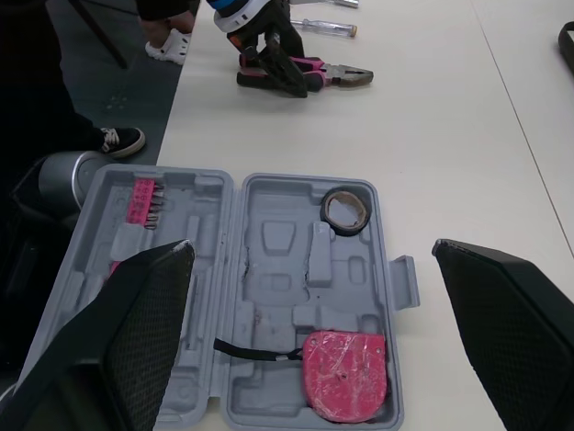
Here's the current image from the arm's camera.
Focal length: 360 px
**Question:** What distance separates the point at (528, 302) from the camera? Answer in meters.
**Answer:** 0.064

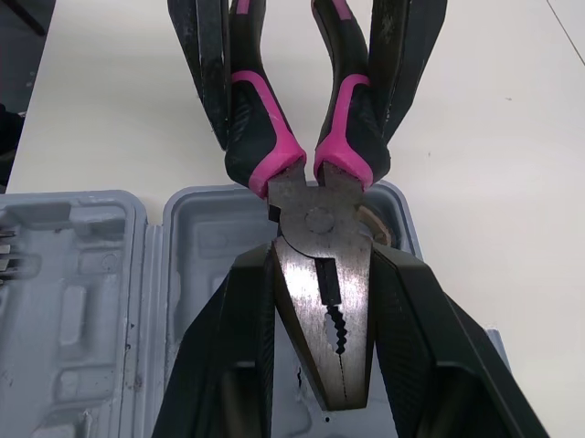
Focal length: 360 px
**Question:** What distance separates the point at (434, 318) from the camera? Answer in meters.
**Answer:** 0.063

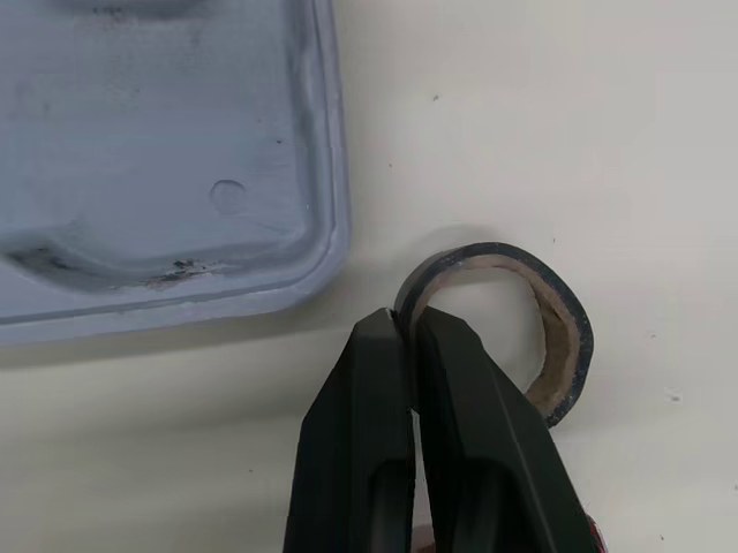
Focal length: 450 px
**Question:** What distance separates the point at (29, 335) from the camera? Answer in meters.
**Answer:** 0.087

